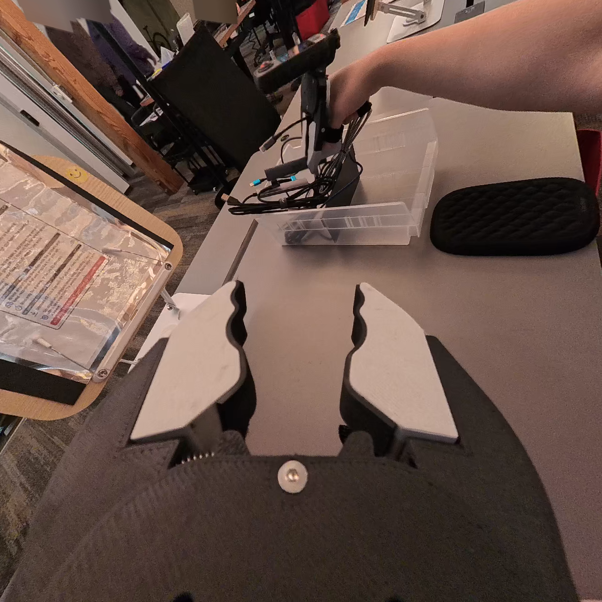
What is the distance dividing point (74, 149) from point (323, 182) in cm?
421.3

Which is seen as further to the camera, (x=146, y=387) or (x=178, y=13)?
(x=178, y=13)

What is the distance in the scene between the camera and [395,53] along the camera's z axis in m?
0.341

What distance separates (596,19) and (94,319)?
659mm

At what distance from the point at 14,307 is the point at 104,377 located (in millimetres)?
140

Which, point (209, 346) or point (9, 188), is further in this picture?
point (9, 188)

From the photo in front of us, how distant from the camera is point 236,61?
2.577m

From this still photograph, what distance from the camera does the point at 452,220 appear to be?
1.269 feet

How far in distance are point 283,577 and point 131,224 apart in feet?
1.672

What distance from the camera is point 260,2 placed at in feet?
10.584

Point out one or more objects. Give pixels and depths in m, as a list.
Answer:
- wood-framed sign board (65, 277): 0.364 m
- bin (391, 212): 0.363 m

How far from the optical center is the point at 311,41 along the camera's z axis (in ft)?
1.147

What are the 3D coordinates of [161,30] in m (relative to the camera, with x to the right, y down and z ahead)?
(-2.518, -4.863, 4.542)

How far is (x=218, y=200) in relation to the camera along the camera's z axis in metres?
2.195

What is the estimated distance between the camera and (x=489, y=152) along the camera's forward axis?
1.459 ft

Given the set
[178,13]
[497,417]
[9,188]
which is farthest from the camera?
[178,13]

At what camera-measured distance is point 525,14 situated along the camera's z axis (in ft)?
0.844

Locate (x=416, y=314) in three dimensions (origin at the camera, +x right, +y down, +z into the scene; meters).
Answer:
(0.165, 0.019, 0.361)
